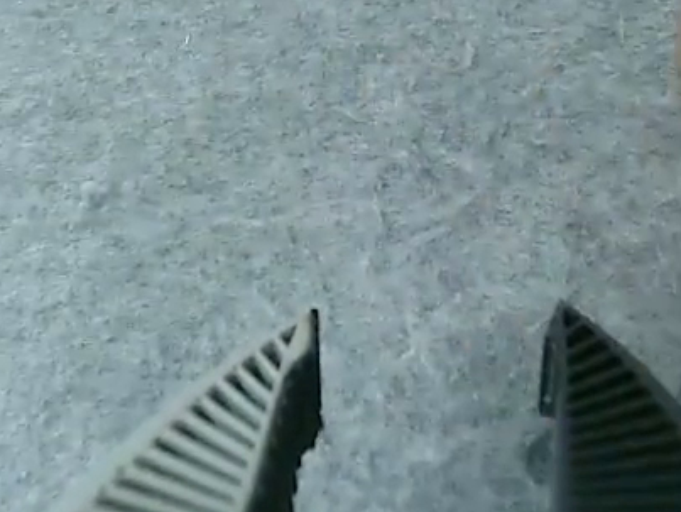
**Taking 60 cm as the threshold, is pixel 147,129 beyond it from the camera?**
no

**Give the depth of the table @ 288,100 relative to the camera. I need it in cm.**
about 33.3 cm

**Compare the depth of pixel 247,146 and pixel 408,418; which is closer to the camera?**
pixel 408,418

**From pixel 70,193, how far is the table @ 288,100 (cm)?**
about 9.8 cm

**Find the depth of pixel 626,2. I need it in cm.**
about 33.1 cm

